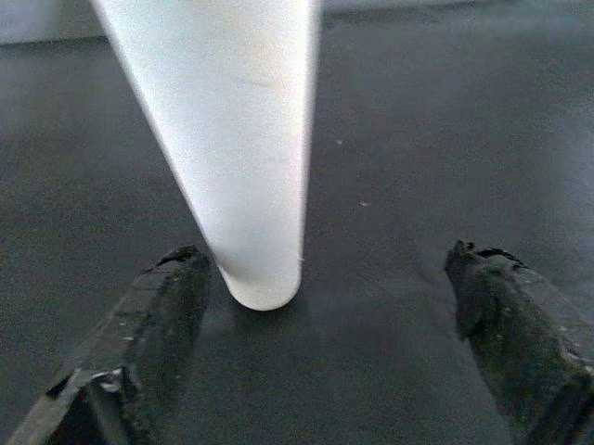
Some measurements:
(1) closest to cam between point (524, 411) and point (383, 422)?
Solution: Point (524, 411)
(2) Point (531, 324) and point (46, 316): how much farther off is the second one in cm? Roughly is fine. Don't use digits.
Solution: Eight centimetres
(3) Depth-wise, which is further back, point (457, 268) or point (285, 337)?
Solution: Point (285, 337)
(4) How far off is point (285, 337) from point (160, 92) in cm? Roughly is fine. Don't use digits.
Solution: Eleven centimetres
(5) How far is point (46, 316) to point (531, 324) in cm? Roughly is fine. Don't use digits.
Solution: Seventeen centimetres
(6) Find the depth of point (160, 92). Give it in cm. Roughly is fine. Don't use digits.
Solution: Seven centimetres
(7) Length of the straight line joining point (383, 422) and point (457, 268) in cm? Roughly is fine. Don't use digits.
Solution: Seven centimetres
